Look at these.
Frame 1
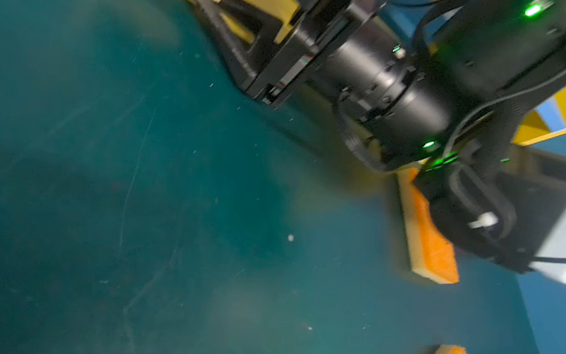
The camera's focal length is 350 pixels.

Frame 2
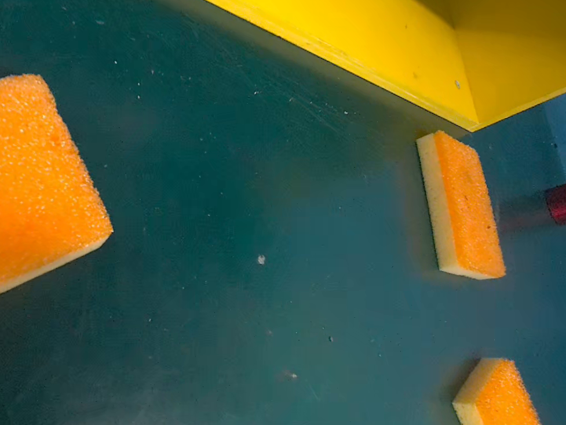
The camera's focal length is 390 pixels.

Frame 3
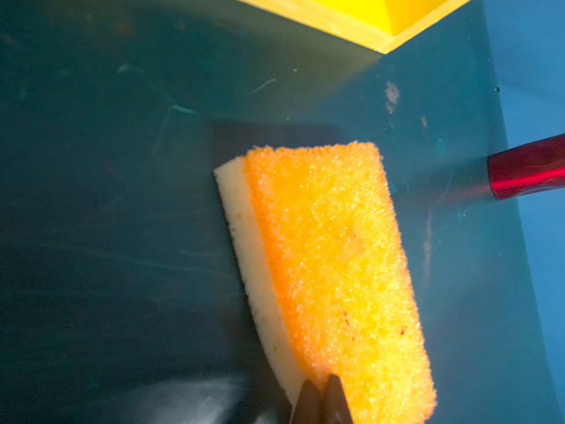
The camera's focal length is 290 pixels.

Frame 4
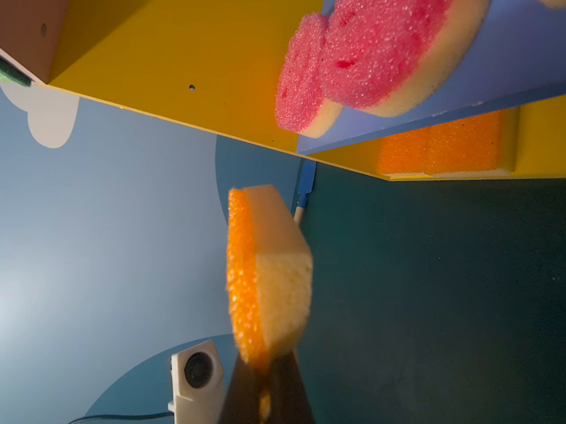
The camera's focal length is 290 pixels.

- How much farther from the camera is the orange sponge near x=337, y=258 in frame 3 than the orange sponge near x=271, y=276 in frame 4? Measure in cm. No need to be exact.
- 2 cm
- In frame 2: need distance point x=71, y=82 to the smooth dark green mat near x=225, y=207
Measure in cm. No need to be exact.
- Approximately 10 cm
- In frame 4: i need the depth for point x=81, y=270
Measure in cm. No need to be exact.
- Approximately 63 cm
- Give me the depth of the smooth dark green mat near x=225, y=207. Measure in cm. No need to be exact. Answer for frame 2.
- Approximately 22 cm
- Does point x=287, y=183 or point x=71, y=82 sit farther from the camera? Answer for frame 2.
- Point x=287, y=183
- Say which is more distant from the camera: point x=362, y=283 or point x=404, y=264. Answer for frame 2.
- Point x=404, y=264
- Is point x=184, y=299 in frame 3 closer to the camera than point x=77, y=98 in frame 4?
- Yep
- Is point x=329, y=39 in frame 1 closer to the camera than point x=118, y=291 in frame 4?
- Yep
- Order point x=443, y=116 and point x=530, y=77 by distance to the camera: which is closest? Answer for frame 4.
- Point x=530, y=77
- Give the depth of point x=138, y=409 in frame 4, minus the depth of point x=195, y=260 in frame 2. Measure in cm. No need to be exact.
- 53 cm
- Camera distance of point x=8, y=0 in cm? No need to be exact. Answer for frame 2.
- Approximately 15 cm
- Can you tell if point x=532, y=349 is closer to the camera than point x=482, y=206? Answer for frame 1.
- Nope
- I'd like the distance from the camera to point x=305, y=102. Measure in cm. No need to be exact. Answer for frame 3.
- Approximately 13 cm
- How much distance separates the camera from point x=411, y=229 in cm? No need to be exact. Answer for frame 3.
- Approximately 17 cm
